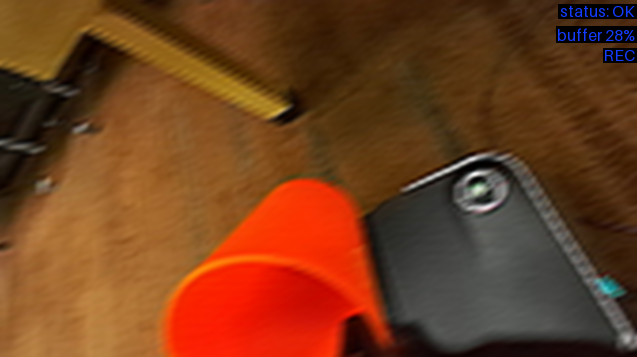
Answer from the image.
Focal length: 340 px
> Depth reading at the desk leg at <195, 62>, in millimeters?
762 mm
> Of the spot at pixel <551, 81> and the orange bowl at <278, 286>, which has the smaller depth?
The orange bowl at <278, 286>
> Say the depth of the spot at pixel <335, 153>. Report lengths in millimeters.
971 mm
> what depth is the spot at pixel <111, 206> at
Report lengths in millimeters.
1845 mm
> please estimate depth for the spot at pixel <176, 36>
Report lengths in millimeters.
713 mm
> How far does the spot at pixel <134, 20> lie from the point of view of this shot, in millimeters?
628 mm
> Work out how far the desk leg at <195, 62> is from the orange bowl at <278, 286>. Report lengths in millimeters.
715 mm
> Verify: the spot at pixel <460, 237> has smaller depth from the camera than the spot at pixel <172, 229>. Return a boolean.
True
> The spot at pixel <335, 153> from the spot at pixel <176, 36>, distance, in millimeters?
487 mm
